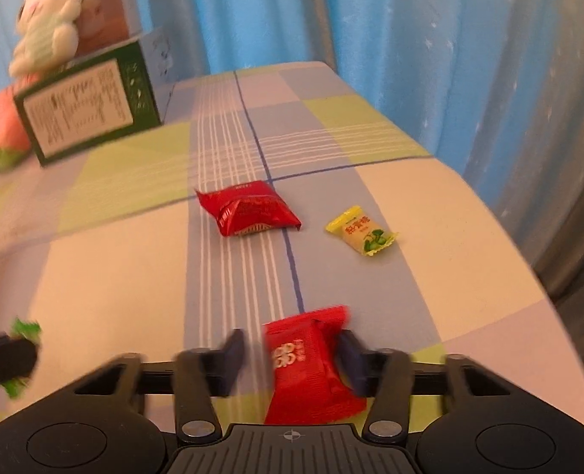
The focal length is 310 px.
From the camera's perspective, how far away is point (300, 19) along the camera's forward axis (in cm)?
53.4

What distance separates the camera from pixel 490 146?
72.1cm

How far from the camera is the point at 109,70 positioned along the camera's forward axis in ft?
1.020

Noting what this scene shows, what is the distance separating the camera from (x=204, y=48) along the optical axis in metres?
0.556

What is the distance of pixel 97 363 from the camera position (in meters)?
0.164

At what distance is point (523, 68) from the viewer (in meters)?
0.530

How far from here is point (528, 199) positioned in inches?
30.06

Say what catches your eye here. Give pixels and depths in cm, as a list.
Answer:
- small red snack packet [307, 375]: 11.4 cm
- yellow candy [363, 230]: 21.4 cm

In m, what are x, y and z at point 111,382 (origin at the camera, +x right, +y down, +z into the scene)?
(-0.050, 0.039, 0.071)

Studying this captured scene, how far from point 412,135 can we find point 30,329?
0.773 metres

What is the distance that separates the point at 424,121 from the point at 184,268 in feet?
2.132

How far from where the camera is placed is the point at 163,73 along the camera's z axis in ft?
1.376

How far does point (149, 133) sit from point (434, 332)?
1.278ft

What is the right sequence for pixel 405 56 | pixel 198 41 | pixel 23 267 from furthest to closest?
pixel 405 56 → pixel 198 41 → pixel 23 267

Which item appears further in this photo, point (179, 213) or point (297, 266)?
point (179, 213)

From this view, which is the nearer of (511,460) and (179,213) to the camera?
(511,460)

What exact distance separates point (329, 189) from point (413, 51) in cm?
52.1

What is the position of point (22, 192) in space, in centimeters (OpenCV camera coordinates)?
(-36.9, -7.0, 32.1)
